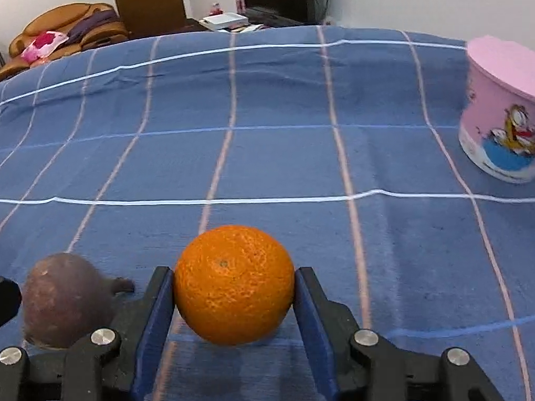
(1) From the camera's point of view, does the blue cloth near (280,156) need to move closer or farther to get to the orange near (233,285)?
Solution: closer
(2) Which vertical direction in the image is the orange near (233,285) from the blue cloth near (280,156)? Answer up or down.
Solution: down
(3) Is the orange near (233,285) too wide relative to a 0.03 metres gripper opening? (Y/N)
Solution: Y
